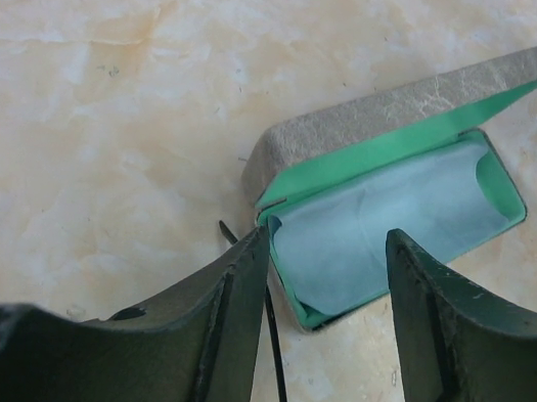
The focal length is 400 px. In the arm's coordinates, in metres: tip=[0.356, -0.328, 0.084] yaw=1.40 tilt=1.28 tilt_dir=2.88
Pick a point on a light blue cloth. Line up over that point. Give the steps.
Light blue cloth: at (330, 237)
Where the gripper would land: (298, 267)
Offset right in the image ≈ 0.017 m
Offset up in the image ≈ 0.017 m
Image right, in the arm's axes = (cos(yaw), sin(yaw)) = (cos(1.40), sin(1.40)) = (0.170, 0.985)
Image up, in the arm's axes = (-sin(yaw), cos(yaw)) = (-0.985, 0.170)
Move = offset right · image right + offset up · image up = 0.017 · (0.170, 0.985) + 0.017 · (-0.985, 0.170) = (-0.014, 0.020) m
Goal = tip + move = (0.356, -0.328) + (-0.014, 0.020) = (0.342, -0.308) m
Distance to move = √((-0.014)² + 0.020²) = 0.024 m
Lined up before moving (within 0.02 m)? 0.024 ≥ 0.02, so no
